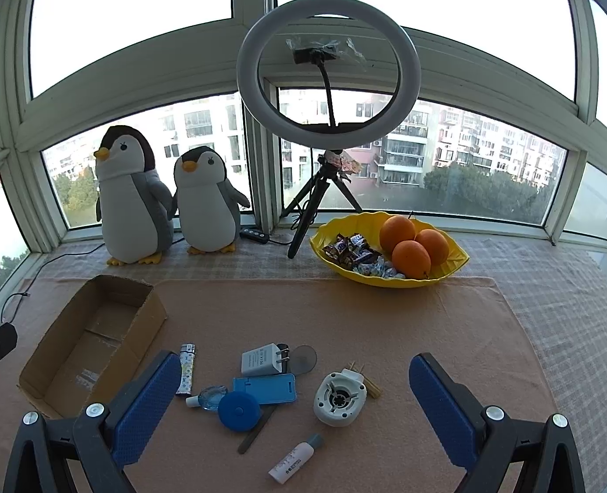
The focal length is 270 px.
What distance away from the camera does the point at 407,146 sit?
1.779 feet

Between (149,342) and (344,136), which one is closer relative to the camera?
(149,342)

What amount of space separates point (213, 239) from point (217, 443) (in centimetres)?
37.6

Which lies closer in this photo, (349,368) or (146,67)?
(349,368)

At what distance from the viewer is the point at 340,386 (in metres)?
0.263

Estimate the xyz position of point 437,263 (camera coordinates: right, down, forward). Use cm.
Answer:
(25.3, 2.7, 46.9)

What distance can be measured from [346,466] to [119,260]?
1.915ft

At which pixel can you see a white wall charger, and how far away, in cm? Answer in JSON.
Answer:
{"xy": [261, 359], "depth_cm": 30.5}

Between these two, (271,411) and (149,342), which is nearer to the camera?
(271,411)

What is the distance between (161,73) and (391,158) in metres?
0.504

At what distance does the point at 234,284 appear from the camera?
461 mm

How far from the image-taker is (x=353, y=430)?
10.04 inches

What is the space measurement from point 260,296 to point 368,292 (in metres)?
0.181

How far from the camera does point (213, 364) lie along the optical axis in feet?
1.077

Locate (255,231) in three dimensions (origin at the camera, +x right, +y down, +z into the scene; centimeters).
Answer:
(-10.5, -3.4, 58.9)

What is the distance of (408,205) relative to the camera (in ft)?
2.058

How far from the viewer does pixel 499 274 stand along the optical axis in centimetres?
48.4

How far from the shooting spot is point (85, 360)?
30.3 cm
